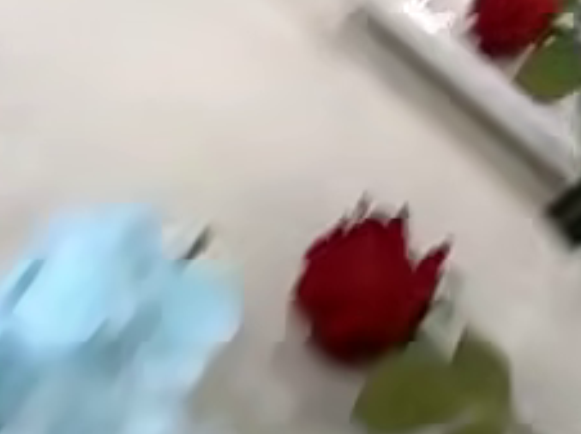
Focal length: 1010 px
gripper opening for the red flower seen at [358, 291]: 2.5 inches
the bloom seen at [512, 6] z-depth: 28.9 inches
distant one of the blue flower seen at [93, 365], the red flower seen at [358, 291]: the red flower
